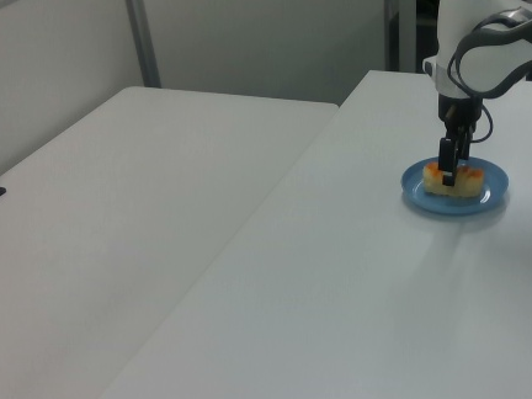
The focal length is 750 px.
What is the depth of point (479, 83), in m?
1.093
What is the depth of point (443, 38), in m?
1.187
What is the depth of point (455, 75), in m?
1.213
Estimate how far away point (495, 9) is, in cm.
113.6
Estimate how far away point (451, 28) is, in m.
1.167
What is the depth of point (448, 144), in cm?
127.2
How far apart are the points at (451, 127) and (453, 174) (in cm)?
8.7
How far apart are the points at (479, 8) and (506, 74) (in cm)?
14.0
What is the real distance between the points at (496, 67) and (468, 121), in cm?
20.8
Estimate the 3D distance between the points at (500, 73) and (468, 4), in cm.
14.2
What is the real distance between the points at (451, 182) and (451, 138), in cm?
9.0
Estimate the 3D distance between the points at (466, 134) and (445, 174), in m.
0.077
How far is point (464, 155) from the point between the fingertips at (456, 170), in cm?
4.4
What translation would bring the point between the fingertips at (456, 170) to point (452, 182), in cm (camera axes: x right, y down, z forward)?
-1.4, 2.8, -4.2
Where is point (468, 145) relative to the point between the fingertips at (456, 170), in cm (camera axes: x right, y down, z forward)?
2.4, -4.7, 0.8
